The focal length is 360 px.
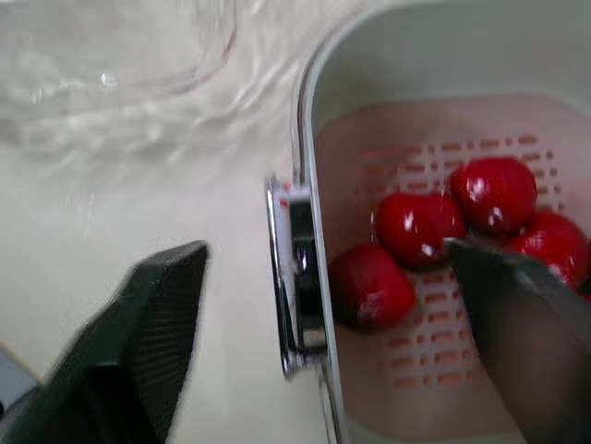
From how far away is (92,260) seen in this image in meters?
0.153

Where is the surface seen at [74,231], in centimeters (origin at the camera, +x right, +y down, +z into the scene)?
(-9.4, 0.4, 15.5)

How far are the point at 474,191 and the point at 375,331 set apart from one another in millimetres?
65

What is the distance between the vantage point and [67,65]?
0.166 m

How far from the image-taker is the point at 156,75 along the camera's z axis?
16.7cm

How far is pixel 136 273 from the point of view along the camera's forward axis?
0.073 meters

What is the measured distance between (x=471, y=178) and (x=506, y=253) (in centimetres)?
6.8

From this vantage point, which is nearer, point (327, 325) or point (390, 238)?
point (327, 325)

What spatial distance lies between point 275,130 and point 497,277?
117 millimetres

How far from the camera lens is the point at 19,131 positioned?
0.526 ft

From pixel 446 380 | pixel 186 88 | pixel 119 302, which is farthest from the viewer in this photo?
pixel 186 88

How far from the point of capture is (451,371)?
0.134m

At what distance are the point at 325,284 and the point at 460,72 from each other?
98 mm

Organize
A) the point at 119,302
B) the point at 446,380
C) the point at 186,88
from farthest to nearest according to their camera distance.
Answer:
the point at 186,88, the point at 446,380, the point at 119,302

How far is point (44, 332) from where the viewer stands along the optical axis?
0.147 meters

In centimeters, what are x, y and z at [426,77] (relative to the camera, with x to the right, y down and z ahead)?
(4.8, -5.3, 13.2)

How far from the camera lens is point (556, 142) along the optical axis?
15.0 cm

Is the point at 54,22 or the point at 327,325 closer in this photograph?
the point at 327,325

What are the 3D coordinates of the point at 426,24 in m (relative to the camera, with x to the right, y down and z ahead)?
(0.039, -0.058, 0.106)

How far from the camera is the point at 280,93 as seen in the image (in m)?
0.169

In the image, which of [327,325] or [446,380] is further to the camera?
[446,380]

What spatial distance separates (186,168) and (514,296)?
0.443ft
